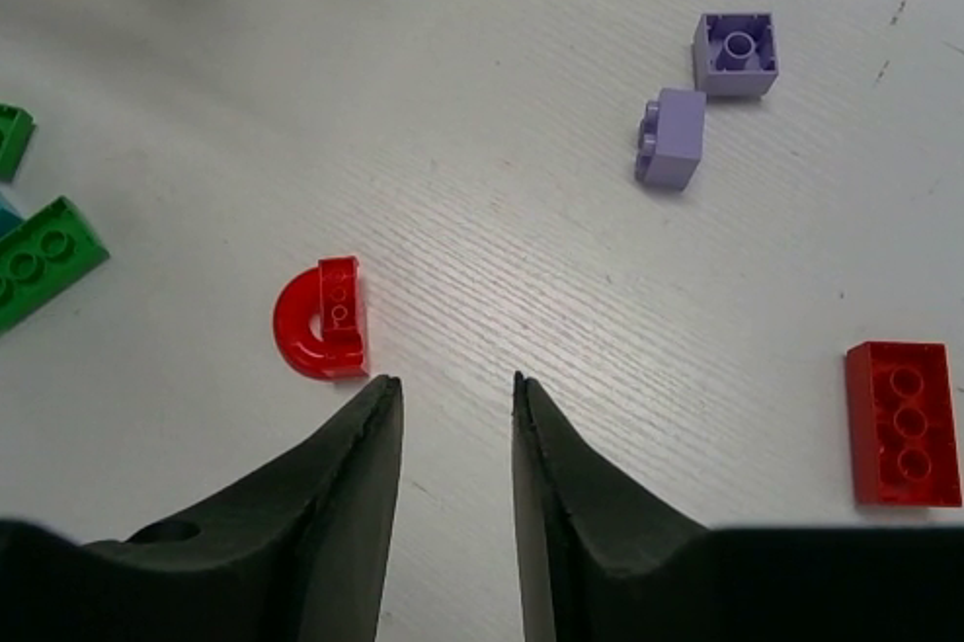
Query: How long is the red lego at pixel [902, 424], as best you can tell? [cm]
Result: 6.3
